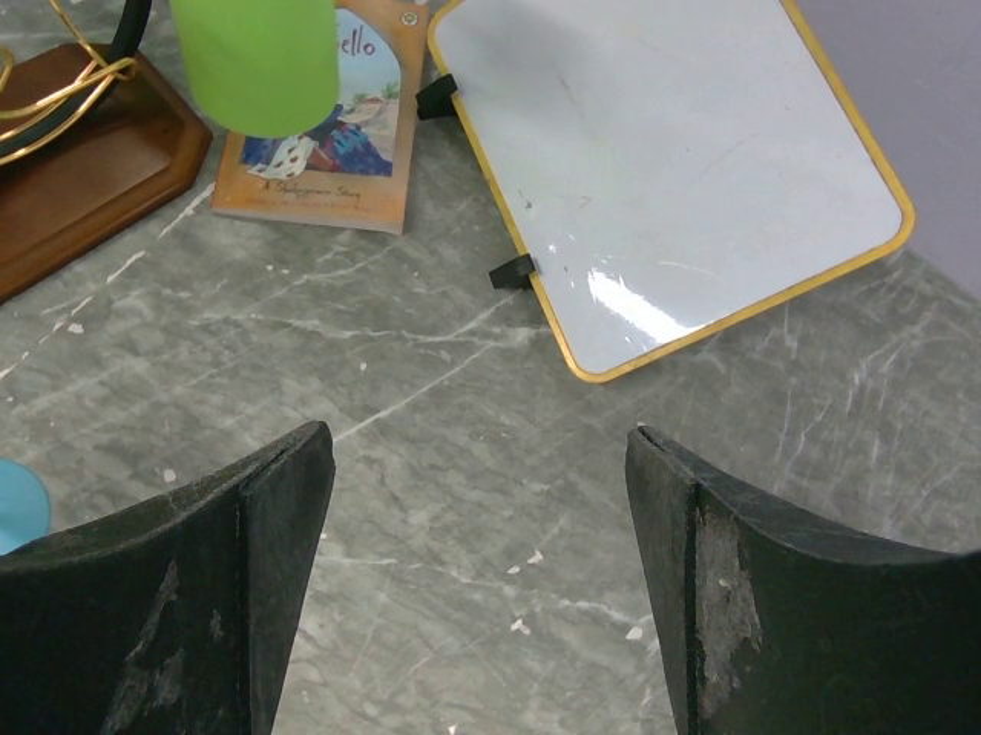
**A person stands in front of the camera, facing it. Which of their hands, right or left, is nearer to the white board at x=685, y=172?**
Left.

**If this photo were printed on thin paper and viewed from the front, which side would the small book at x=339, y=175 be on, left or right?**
Left.

